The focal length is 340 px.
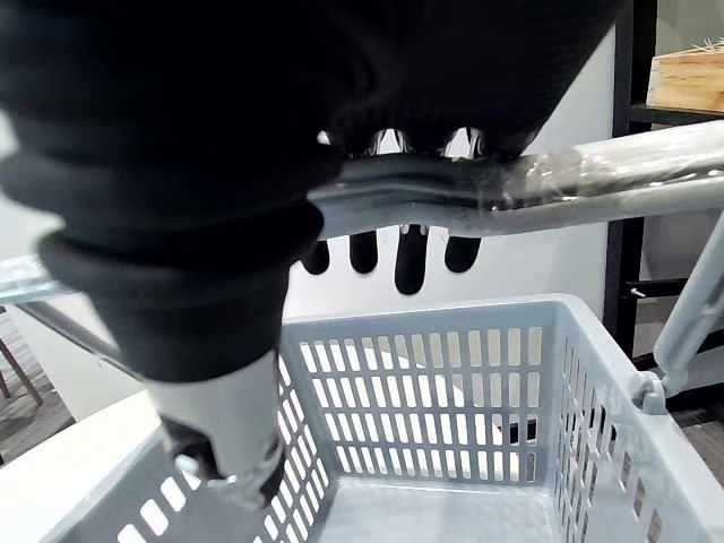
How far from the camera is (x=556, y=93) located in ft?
0.230

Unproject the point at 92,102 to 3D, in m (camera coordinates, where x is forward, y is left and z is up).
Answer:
(0.042, 0.032, 0.023)

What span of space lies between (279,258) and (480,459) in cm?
35.4

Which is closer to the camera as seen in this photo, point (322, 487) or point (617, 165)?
point (617, 165)

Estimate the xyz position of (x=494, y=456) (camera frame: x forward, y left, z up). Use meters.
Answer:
(0.329, -0.137, -0.166)

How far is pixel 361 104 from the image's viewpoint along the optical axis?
6.5cm

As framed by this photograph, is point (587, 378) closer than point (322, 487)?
Yes

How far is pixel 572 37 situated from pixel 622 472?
0.192 metres

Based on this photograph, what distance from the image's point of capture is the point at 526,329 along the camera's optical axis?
27.0 cm

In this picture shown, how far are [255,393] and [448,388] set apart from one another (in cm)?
25.7

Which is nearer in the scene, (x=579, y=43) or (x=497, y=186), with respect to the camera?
(x=579, y=43)

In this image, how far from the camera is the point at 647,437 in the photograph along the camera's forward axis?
140 millimetres

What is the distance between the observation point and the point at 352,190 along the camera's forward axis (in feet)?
0.307

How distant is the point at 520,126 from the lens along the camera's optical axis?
0.080 m

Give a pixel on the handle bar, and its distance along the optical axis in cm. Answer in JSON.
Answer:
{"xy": [543, 187], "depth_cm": 8.5}

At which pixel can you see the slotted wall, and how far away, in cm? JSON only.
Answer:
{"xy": [453, 375], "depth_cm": 30.1}

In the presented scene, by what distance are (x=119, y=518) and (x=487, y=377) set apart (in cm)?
26.9

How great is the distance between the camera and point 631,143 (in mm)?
82

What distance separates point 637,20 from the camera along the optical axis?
51.7 cm
